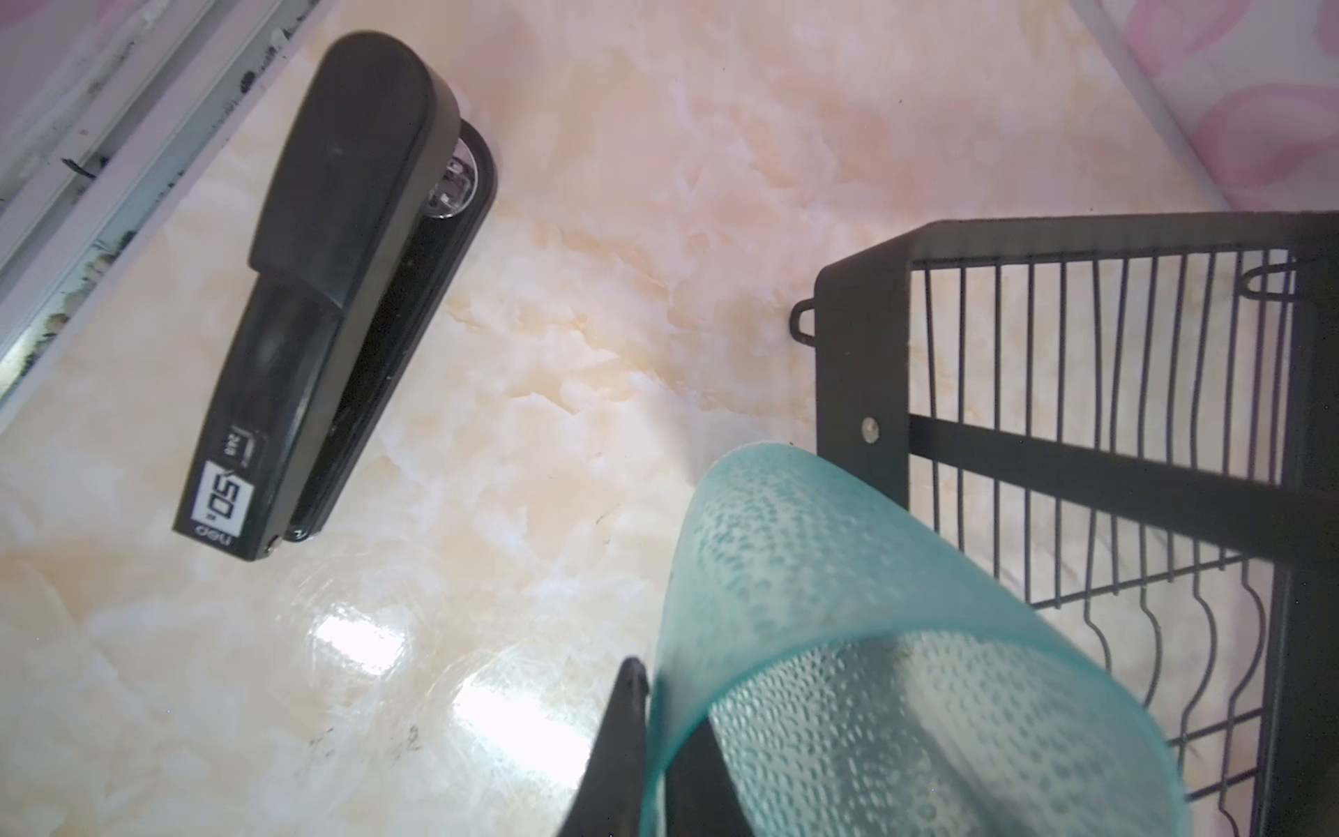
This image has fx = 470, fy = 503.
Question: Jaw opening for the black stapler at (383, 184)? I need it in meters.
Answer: 0.054

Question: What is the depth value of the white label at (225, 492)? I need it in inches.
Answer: 5.3

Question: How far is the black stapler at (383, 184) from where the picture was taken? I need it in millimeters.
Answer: 116

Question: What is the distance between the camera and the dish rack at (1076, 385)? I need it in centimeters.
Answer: 22.2

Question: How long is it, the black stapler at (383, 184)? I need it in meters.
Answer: 0.141

